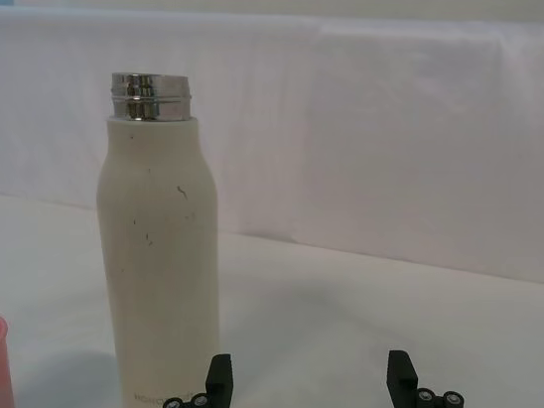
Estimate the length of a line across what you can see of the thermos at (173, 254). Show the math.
True size ≈ 6.3 cm
Edges: (103, 256), (216, 253)
Apparent size = √((216 - 103)² + (256 - 253)²) = 113 px
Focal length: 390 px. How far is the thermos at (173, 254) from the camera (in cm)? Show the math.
Distance = focal length · true size / apparent size = 390 · 6.3 / 113 = 21.7 cm
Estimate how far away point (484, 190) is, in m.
0.484
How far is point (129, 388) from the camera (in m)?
0.248
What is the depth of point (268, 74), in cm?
49.7
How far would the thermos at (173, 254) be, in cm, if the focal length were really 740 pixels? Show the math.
Distance = focal length · true size / apparent size = 740 · 6.3 / 113 = 41.3 cm
